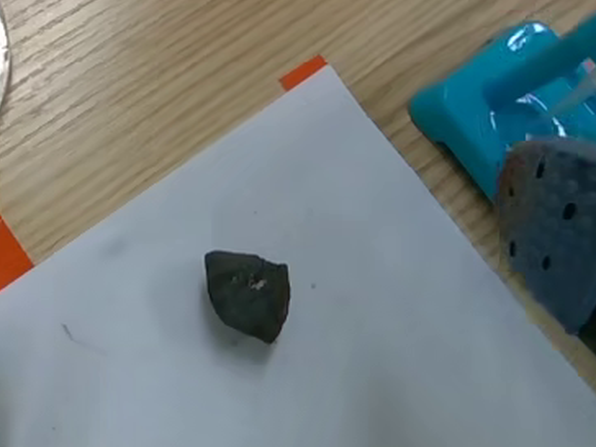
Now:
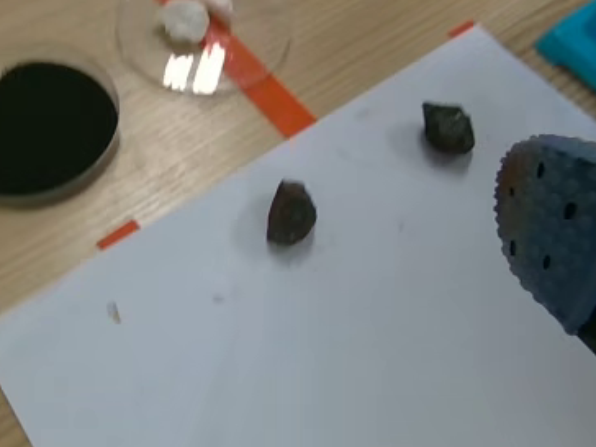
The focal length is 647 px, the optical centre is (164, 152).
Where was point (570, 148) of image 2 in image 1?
on the gripper
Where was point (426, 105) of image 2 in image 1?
[213, 256]
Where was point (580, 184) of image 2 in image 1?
on the gripper
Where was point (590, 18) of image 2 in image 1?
[498, 77]
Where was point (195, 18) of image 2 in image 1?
out of view
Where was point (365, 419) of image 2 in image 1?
out of view
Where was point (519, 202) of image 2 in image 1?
on the gripper
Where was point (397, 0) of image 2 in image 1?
[207, 10]
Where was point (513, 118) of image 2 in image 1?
[359, 247]
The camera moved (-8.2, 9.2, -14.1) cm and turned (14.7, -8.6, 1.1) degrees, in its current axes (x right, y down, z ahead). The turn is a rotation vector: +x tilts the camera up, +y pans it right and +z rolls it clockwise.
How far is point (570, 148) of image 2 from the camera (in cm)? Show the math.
In image 1: it moves with the camera, so can't triangulate
Depth ≈ 9.4 cm
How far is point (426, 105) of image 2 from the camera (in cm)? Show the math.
In image 1: (213, 256)
Lens distortion: small
Corrected for the turn = (213, 256) rotated by (-14.7, 8.6, -1.1) degrees = (325, 441)
Shift in y = 441 - 105 = 336 px
Pixels from centre = 441 - 152 = 289 px
Depth = (focal length × move down - pixels from centre × move ahead) / shift = (647 × 9.2 - 289 × (-14.1)) / 336 = (5952.4 - (-4074.9)) / 336 = 10027.3 / 336 = 29.8 cm
